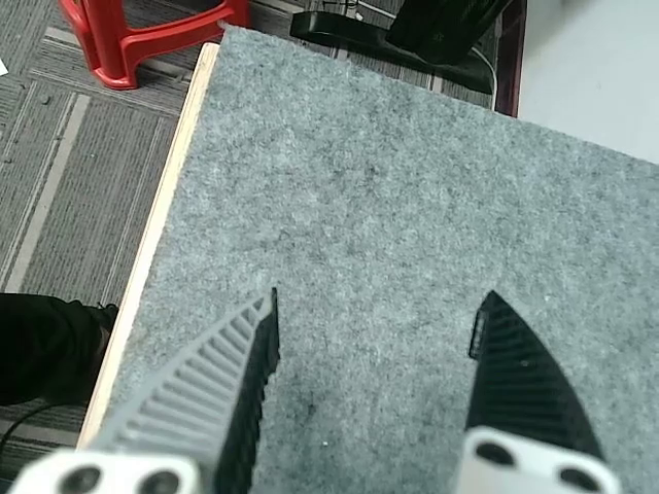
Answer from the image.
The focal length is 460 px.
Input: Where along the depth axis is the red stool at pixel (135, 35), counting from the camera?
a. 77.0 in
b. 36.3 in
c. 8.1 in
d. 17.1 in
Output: b.
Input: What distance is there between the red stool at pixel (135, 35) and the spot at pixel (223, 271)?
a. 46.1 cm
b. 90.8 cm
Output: b.
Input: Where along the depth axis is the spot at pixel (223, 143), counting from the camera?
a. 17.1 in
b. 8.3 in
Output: b.
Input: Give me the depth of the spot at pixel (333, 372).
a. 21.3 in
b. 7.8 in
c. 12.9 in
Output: b.
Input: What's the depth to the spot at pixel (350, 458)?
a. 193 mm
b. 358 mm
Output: a.
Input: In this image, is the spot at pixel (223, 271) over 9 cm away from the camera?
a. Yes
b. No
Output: a.
